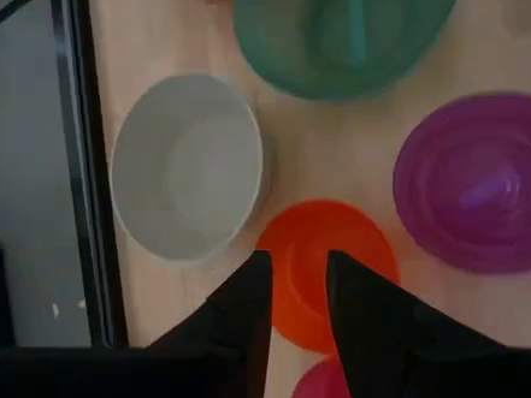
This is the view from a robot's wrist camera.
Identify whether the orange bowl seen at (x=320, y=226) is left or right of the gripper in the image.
right
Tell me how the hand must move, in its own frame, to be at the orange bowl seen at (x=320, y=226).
Right 3.4 centimeters, down 8.2 centimeters, forward 21.3 centimeters
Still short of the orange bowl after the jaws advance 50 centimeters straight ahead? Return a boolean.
False
